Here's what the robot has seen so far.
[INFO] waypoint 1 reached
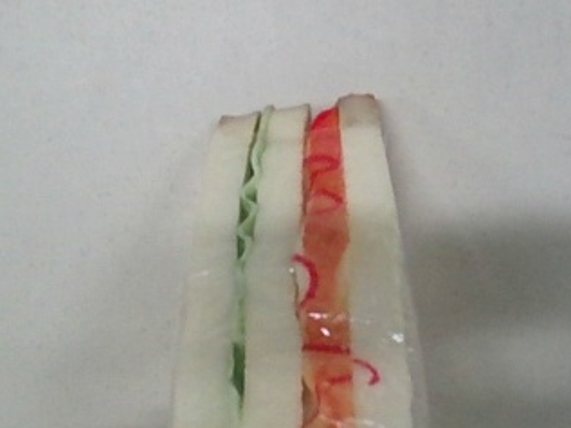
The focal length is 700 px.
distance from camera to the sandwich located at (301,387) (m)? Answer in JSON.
{"value_m": 0.136}
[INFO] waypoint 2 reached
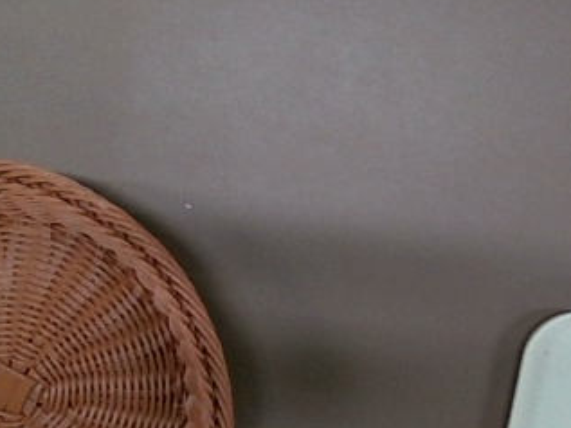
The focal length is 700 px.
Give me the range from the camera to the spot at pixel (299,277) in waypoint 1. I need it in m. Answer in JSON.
{"value_m": 0.154}
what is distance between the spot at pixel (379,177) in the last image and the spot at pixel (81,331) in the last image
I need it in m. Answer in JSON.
{"value_m": 0.208}
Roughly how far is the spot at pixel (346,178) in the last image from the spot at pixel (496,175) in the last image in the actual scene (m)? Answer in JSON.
{"value_m": 0.091}
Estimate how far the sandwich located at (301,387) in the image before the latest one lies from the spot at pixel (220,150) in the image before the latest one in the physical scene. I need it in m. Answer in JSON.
{"value_m": 0.081}
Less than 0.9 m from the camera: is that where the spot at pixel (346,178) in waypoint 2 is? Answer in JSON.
{"value": true}
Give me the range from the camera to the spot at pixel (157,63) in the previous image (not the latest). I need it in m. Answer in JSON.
{"value_m": 0.206}
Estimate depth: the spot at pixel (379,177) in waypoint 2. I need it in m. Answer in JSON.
{"value_m": 0.429}
